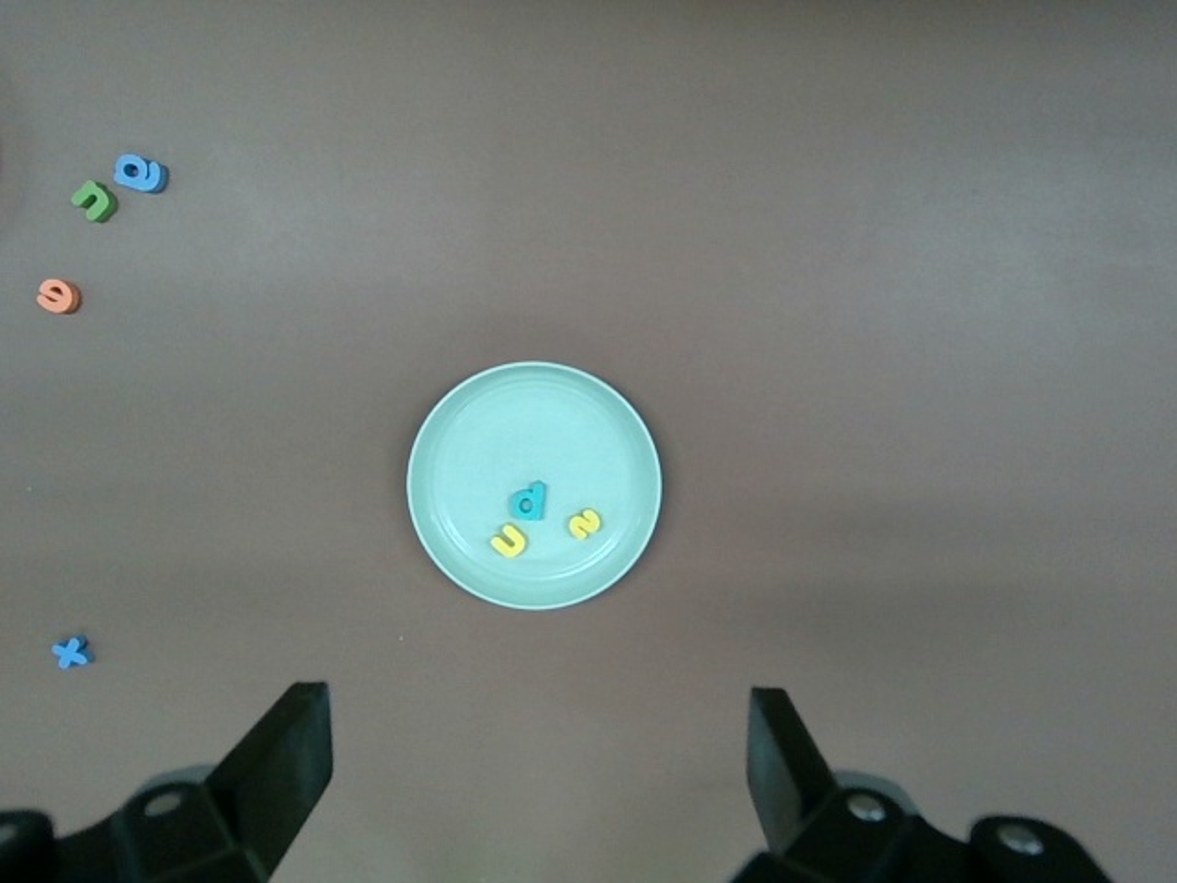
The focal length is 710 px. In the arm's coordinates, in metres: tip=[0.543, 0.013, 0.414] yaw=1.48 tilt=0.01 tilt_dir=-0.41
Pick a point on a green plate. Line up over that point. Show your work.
Green plate: at (515, 429)
Going straight down, the gripper lands at: (576, 453)
Gap right in the picture ≈ -0.048 m
Gap up in the picture ≈ 0.020 m
Picture right, in the arm's axes = (cos(yaw), sin(yaw)) = (cos(1.48), sin(1.48)) = (0.091, 0.996)
Picture up, in the arm's axes = (-sin(yaw), cos(yaw)) = (-0.996, 0.091)
Move = gap right × picture right + gap up × picture up = -0.048 × (0.091, 0.996) + 0.020 × (-0.996, 0.091) = (-0.024, -0.046) m
New position = tip + move = (0.543, 0.013) + (-0.024, -0.046) = (0.519, -0.033) m
Length of the move = √((-0.024)² + (-0.046)²) = 0.052 m
Lined up to begin with (within 0.02 m)? 0.052 ≥ 0.02, so no
